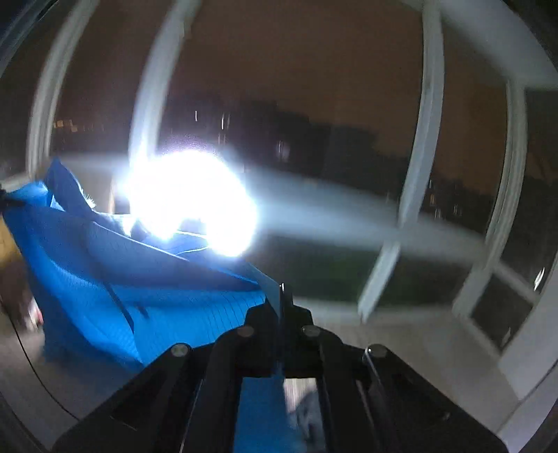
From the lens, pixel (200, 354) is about 7.1 cm away.
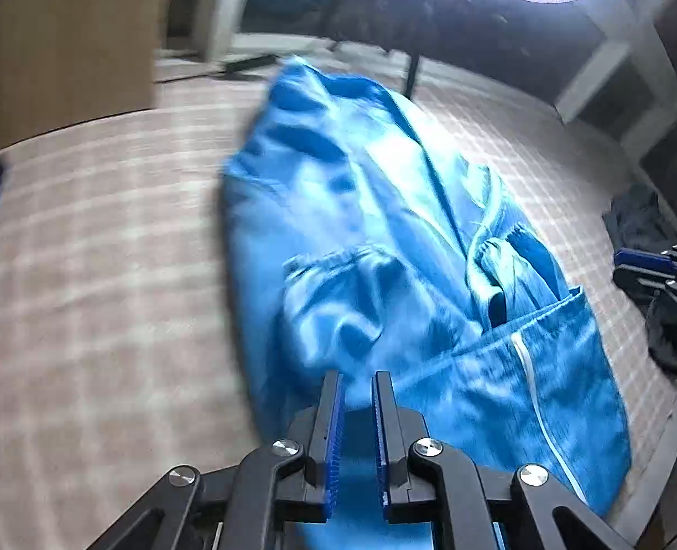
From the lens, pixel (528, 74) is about 60.5 cm away.
